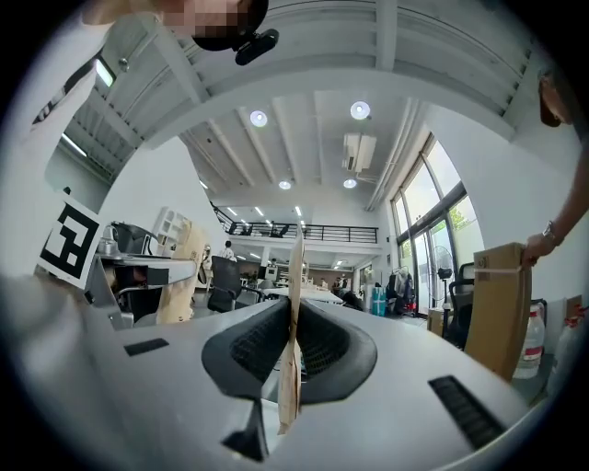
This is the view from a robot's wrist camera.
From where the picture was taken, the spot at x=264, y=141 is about 5.291 m away.
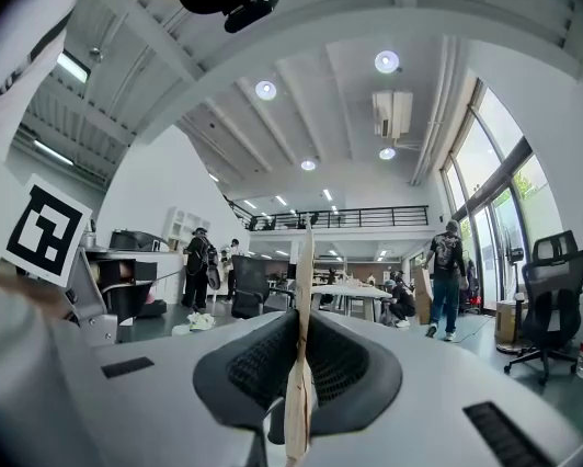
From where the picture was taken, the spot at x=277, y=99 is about 4.555 m away.
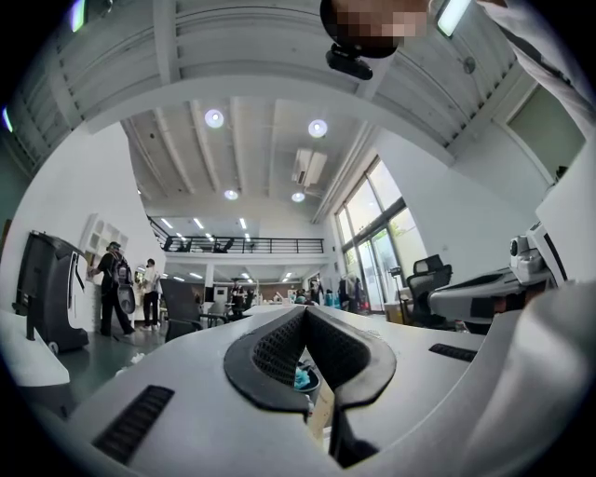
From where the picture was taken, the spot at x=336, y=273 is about 5.424 m away.
